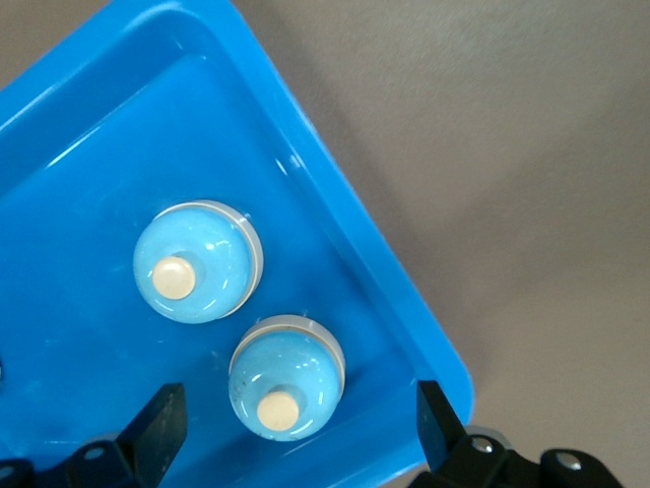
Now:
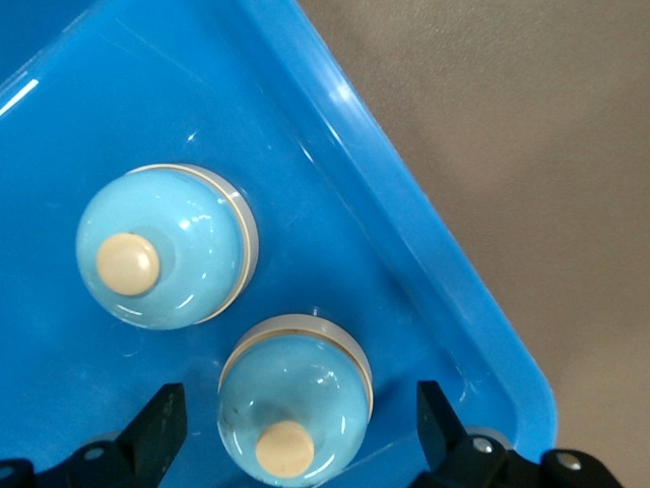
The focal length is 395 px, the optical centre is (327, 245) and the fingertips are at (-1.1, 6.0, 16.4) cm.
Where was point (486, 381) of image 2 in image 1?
[427, 371]
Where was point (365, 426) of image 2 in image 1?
[337, 399]
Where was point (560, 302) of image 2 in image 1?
[486, 313]
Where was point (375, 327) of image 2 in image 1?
[347, 326]
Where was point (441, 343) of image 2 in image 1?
[397, 340]
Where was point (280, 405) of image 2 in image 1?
[275, 380]
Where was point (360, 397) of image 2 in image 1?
[334, 377]
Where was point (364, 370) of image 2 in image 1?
[338, 358]
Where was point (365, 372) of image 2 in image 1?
[339, 359]
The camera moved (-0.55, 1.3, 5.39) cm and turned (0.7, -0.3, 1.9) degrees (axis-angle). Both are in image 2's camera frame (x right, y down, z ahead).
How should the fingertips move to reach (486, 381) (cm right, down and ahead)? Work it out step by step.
Match in image 1: (427, 371)
Lens distortion: small
With the camera's turn undone = (427, 371) rotated by (-0.7, 0.3, -1.9) degrees = (434, 373)
Disparity in x = 434 - 486 = -52 px
Pixels from centre = 434 - 327 = 107 px
Depth = (focal length · move right - pixels from centre · move ahead) / disparity = (395 · (-0.55) - 107 · 5.39) / (-52) = (-217.25 - 576.73) / (-52) = -793.98 / (-52) = 15.3 cm
Right of the camera = (x - centre x) · depth / focal length = (486 - 327) · 15.3 / 395 = 6.2 cm
Down from the camera = (y - centre y) · depth / focal length = (381 - 245) · 15.3 / 395 = 5.3 cm
From the fingertips = (right, down, depth) - fingertips = (6.2, 5.3, 15.3) - (-1.1, 6.0, 16.4) = (7.3, -0.7, -1.1) cm
Would closing now pinch that exact spot? no
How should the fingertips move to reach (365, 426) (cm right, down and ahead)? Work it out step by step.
Match in image 1: (337, 399)
Lens distortion: small
With the camera's turn undone = (337, 399) rotated by (-0.7, 0.3, -1.9) degrees = (344, 404)
Disparity in y = 404 - 426 = -22 px
Pixels from centre = 404 - 245 = 159 px
Depth = (focal length · move down - pixels from centre · move ahead) / disparity = (395 · 1.3 - 159 · 5.39) / (-22) = (513.5 - 857.01) / (-22) = -343.51 / (-22) = 15.6 cm
Right of the camera = (x - centre x) · depth / focal length = (365 - 327) · 15.6 / 395 = 1.5 cm
Down from the camera = (y - centre y) · depth / focal length = (426 - 245) · 15.6 / 395 = 7.1 cm
From the fingertips = (right, down, depth) - fingertips = (1.5, 7.1, 15.6) - (-1.1, 6.0, 16.4) = (2.6, 1.1, -0.8) cm
Would closing now pinch that exact spot? maybe
